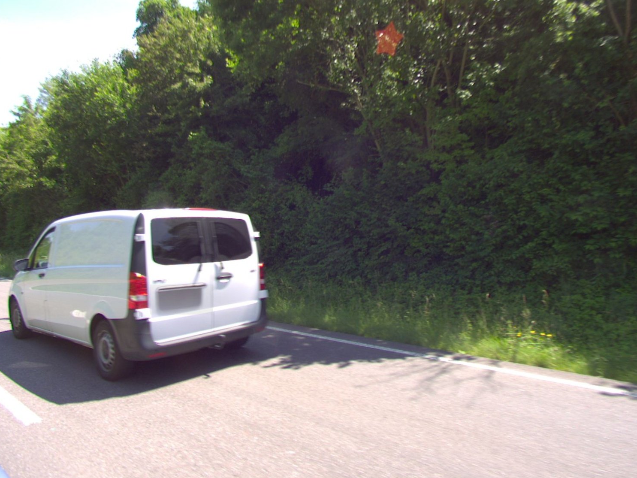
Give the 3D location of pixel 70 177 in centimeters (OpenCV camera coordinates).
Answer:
(-1677, -405, 2854)

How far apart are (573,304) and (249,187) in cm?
1314

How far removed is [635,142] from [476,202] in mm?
3059

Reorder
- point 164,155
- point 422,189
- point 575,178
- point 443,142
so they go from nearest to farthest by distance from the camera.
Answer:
point 575,178
point 443,142
point 422,189
point 164,155

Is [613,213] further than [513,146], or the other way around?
[513,146]

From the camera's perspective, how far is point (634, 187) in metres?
7.98

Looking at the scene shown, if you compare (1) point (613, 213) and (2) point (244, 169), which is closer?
(1) point (613, 213)

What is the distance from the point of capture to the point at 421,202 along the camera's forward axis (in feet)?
36.5

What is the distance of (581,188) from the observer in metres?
8.73

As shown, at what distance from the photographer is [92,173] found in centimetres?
2227

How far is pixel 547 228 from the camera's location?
904cm

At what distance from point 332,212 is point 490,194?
189 inches

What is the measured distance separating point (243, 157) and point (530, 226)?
1147cm

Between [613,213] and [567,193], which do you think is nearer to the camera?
[613,213]

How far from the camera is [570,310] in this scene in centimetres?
817

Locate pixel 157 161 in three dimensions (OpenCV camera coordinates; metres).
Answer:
(-8.20, -3.84, 21.58)

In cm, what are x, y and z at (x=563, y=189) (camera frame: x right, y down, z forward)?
(495, -99, 874)

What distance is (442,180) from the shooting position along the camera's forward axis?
11.1 m

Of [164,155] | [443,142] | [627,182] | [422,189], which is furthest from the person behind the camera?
[164,155]

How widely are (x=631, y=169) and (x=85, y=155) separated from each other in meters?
24.9

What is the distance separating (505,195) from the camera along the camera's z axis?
915cm

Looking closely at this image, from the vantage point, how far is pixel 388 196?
11.3m

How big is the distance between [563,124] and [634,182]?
1845 millimetres
